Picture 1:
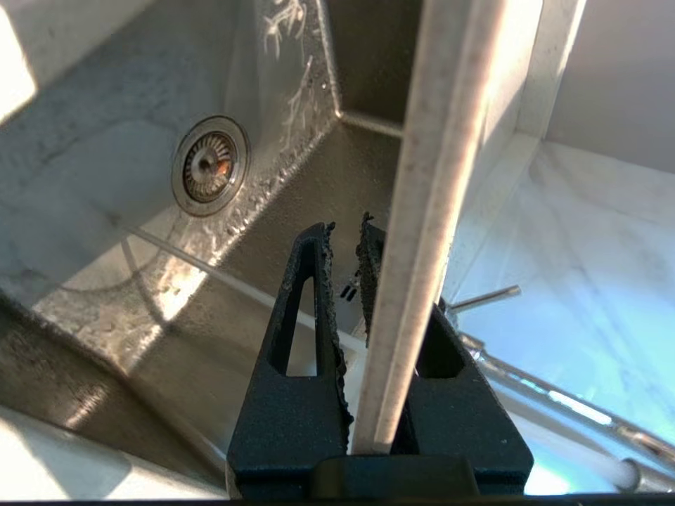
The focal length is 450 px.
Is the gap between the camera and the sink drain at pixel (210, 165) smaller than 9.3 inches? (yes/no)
no
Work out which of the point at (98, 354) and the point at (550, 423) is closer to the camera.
the point at (98, 354)
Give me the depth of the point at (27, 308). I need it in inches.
approximately 14.3 inches
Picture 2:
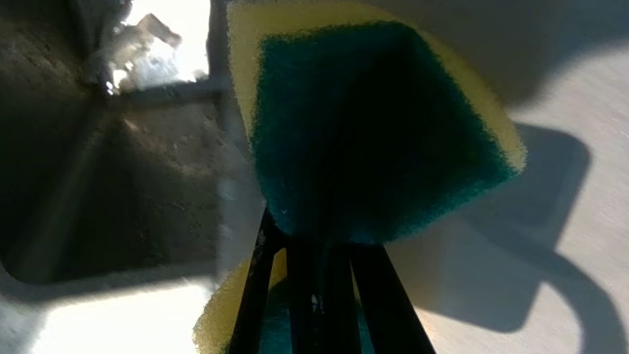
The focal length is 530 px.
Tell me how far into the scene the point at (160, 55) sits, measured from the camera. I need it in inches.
approximately 15.1 inches
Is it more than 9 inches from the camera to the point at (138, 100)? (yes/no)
yes
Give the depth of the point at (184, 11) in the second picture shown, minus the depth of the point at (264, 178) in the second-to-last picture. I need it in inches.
-8.5 inches
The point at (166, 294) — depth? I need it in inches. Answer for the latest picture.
approximately 8.9 inches
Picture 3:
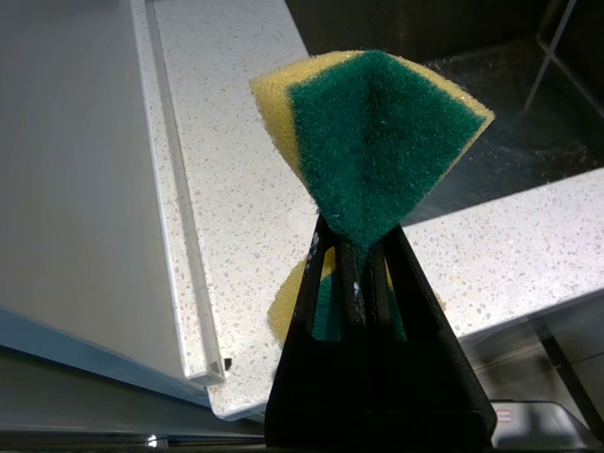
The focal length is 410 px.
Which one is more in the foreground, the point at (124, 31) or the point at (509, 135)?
the point at (124, 31)
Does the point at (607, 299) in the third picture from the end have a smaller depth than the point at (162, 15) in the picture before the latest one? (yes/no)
no
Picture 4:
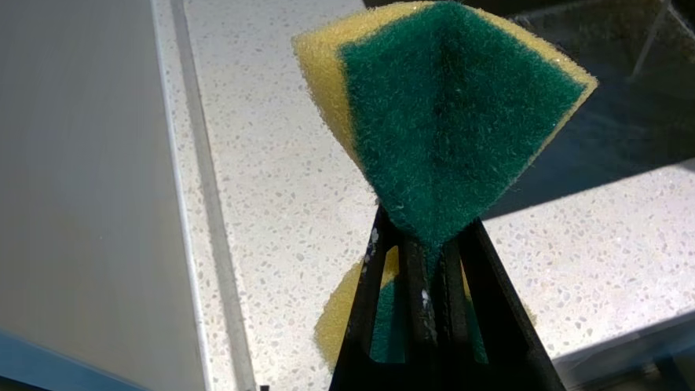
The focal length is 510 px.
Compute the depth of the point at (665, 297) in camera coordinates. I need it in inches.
approximately 12.0 inches
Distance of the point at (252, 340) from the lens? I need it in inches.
approximately 12.6 inches
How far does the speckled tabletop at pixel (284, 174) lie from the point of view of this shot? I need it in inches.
approximately 15.0 inches
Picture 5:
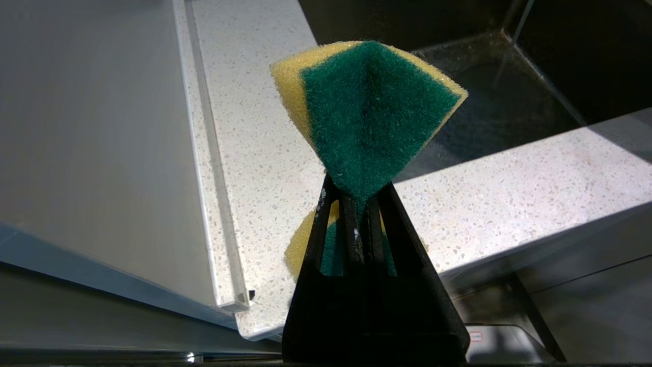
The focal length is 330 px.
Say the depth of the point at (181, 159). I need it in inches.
approximately 11.5 inches
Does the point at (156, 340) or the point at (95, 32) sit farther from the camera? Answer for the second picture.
the point at (95, 32)
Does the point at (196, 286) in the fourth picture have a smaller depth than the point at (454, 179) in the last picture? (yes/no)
yes
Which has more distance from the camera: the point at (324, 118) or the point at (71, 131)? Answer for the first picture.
the point at (324, 118)
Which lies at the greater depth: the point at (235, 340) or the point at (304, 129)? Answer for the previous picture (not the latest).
the point at (304, 129)
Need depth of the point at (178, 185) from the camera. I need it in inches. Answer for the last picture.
approximately 10.6 inches
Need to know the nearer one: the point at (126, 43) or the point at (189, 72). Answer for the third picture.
the point at (126, 43)
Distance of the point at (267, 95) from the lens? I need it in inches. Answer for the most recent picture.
approximately 16.5 inches
